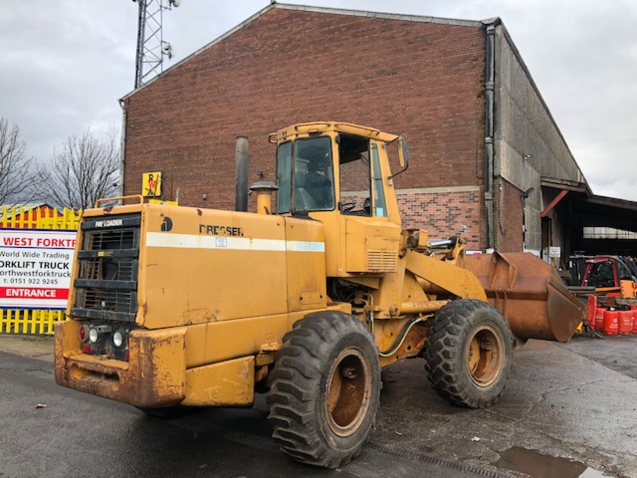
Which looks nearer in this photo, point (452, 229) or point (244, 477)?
point (244, 477)

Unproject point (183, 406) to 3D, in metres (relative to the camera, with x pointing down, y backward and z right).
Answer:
(1.47, -4.43, -1.18)

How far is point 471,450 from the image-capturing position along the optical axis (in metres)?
4.75

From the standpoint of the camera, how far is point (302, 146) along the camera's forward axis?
537cm

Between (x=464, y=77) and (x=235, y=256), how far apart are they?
1345cm

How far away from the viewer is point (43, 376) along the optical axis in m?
7.38

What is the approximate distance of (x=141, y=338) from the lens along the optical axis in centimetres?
354

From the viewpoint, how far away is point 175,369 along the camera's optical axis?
3.62 metres

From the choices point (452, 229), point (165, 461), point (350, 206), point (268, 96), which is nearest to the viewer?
point (165, 461)

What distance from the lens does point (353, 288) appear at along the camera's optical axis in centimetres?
573

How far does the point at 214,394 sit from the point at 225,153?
16919 millimetres

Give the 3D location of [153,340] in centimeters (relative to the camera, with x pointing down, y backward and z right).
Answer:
(71, -353, -115)

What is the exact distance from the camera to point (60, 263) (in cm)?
1024

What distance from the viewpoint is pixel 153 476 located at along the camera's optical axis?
13.5 ft

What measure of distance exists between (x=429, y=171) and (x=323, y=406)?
1279cm

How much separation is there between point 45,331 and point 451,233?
11249 mm

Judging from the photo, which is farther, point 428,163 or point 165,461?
point 428,163

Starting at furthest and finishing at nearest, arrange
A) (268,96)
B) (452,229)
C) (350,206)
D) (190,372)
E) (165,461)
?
(268,96), (452,229), (350,206), (165,461), (190,372)

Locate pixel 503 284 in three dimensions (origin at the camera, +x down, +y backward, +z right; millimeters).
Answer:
(694, -7645, 2795)

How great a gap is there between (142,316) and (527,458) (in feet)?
11.8

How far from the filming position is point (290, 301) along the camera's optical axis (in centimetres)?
469

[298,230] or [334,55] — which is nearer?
[298,230]

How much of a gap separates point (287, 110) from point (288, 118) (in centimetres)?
33
